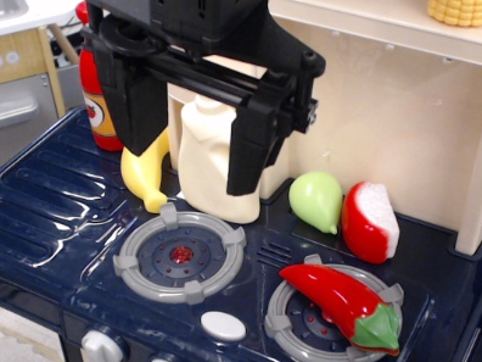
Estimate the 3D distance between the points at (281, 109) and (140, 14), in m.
0.063
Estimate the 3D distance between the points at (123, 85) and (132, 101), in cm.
1.2
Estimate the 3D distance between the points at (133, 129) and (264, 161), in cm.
6.5
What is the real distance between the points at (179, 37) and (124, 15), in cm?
2.4
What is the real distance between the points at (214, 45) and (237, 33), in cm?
1.4
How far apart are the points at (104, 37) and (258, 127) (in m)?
0.071
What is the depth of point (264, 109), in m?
0.273
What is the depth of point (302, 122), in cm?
28.1
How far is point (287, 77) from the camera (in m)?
0.265
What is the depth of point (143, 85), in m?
0.312
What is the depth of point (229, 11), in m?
0.263
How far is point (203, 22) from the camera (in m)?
0.258
